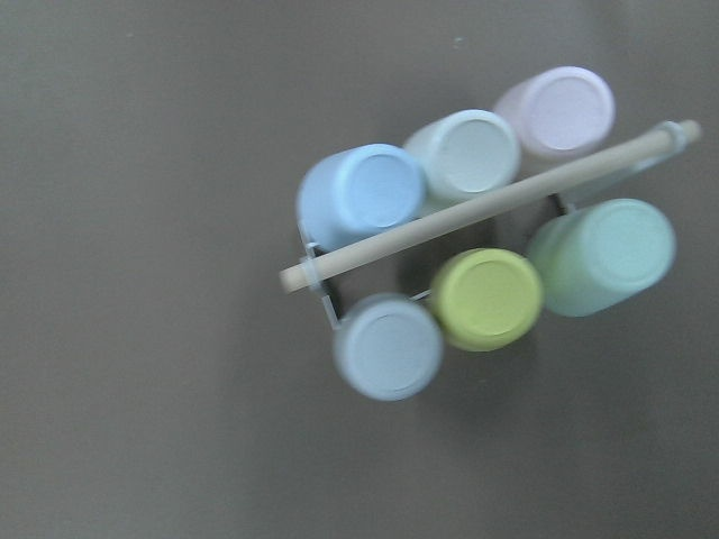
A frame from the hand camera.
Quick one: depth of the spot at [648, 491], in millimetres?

Approx. 452 millimeters

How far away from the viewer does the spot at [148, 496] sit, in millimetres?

Approx. 435 millimeters

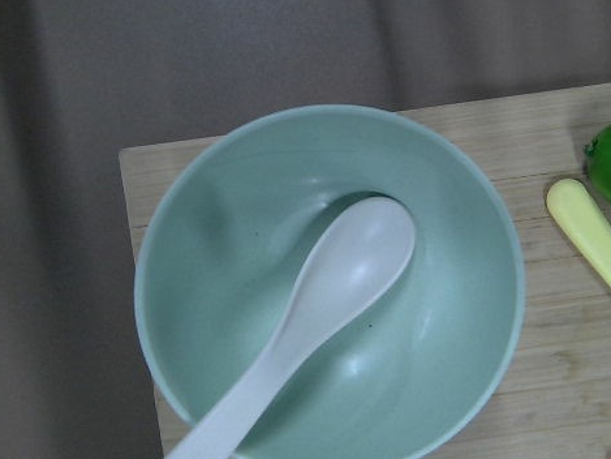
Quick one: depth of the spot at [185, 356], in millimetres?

Approx. 224 millimeters

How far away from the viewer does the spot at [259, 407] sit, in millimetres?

Approx. 218 millimeters

